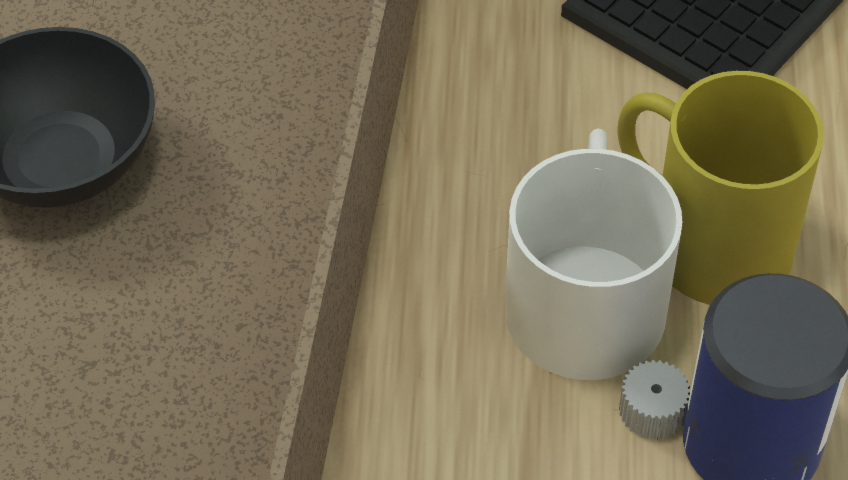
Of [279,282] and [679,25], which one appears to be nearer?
[279,282]

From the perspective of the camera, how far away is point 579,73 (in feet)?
3.985

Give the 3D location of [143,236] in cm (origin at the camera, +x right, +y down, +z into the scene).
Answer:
(-16.1, -0.2, 114.0)

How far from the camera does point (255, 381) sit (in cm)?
108.2

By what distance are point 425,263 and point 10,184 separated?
246 mm

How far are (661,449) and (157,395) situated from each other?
0.896ft

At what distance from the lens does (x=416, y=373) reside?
108.8cm

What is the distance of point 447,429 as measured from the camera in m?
1.067

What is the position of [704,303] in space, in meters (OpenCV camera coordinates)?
(0.157, 0.036, 1.114)

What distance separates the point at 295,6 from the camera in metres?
1.244

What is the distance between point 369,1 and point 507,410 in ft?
1.008

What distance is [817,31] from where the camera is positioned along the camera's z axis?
123.4cm

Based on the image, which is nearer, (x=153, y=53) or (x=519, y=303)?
(x=519, y=303)

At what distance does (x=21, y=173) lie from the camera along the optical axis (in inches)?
45.76

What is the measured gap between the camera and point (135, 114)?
1165mm

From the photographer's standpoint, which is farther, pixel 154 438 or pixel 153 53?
pixel 153 53

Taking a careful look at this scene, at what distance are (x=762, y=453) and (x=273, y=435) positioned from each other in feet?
0.849
